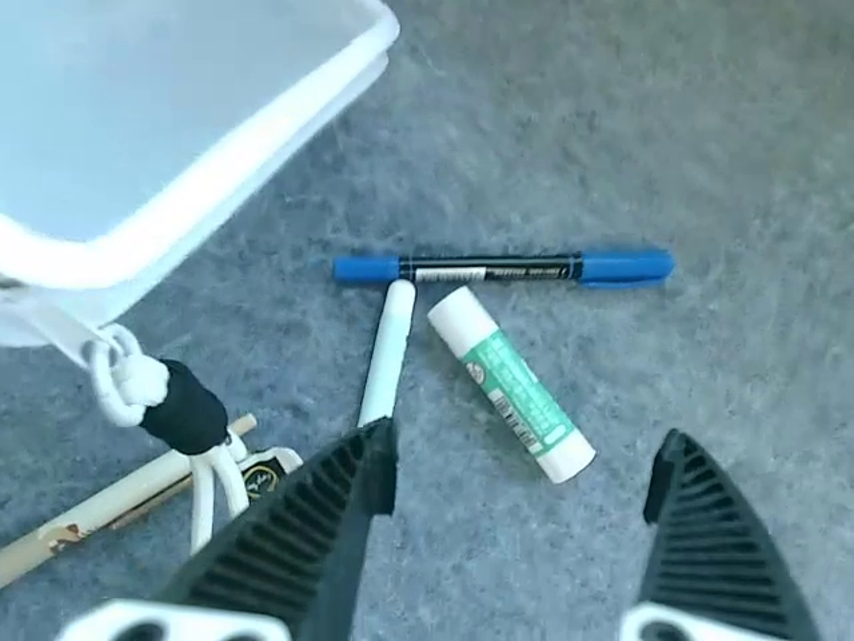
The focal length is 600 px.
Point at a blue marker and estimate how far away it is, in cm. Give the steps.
Pixel: (499, 267)
Endpoints: (332, 269), (673, 269)
Span in the image = 673 - 332 = 341 px
Physical span ≈ 14.2 cm
Depth = focal length × physical span / span in the image = 600 × 14.2 / 341 = 25.0 cm
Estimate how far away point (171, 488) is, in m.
0.211
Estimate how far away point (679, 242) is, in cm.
27.0
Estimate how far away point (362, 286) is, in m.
0.241
